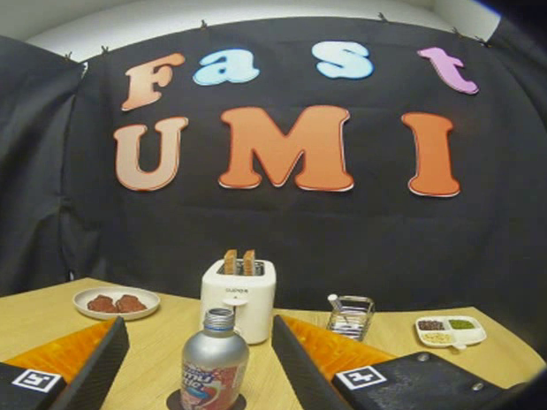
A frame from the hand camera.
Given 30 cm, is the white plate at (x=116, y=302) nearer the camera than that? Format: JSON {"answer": false}
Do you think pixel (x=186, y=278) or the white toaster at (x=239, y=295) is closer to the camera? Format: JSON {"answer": "white toaster at (x=239, y=295)"}
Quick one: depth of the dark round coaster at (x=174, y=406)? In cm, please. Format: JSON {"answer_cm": 27.8}
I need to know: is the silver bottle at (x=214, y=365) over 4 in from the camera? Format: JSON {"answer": true}
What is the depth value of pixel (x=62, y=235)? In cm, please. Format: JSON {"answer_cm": 90.2}
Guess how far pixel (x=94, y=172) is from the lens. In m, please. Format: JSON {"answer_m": 0.979}
